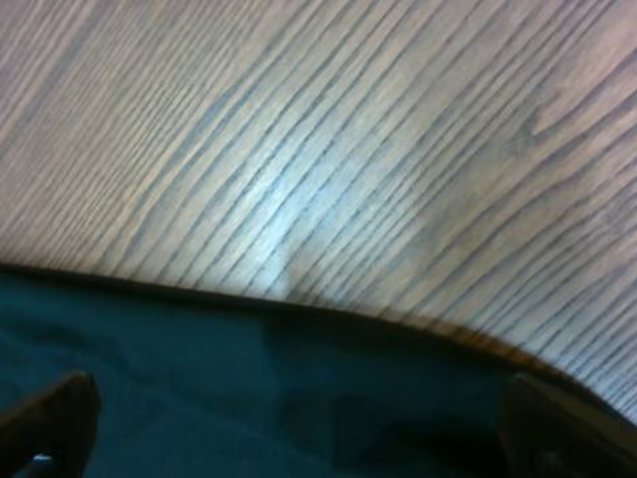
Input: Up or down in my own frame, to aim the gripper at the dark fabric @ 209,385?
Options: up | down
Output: down
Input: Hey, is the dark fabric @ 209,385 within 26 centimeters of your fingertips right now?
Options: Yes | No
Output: Yes
